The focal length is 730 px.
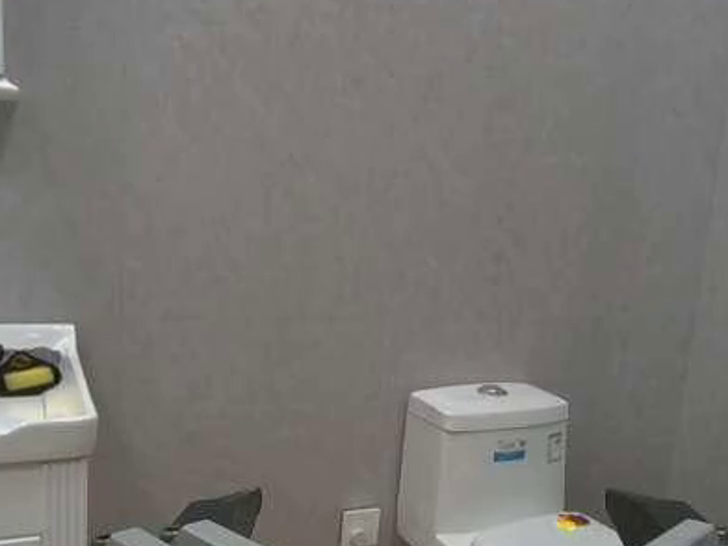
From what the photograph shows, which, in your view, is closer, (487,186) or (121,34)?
(121,34)

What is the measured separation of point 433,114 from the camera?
1.11 m

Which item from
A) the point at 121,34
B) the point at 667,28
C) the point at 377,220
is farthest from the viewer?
the point at 667,28

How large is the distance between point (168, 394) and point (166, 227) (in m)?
0.23

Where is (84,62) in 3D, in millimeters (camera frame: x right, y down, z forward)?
(-329, -247, 892)

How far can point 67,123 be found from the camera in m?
0.89

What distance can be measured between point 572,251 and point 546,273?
6.6cm

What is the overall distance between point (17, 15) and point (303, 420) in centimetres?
63.6

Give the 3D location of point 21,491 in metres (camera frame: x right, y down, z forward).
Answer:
(-0.302, 0.193, 0.636)

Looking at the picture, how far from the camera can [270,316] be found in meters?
1.04

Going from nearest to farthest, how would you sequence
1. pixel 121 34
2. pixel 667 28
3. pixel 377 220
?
pixel 121 34 → pixel 377 220 → pixel 667 28

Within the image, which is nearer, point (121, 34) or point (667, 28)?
point (121, 34)

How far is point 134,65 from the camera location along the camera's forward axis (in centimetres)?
91.5

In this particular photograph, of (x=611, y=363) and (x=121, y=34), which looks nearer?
(x=121, y=34)

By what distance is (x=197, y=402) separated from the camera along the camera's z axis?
1.02m

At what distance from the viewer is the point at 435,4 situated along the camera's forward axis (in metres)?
1.08

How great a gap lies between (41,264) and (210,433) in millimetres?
322

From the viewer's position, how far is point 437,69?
43.31 inches

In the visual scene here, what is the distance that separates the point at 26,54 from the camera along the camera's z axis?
0.87 meters

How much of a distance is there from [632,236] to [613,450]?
1.384ft

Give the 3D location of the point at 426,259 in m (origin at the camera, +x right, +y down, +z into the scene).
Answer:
(0.098, -0.020, 1.143)

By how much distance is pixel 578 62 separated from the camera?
1.21 m

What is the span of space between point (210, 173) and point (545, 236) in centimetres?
57.5
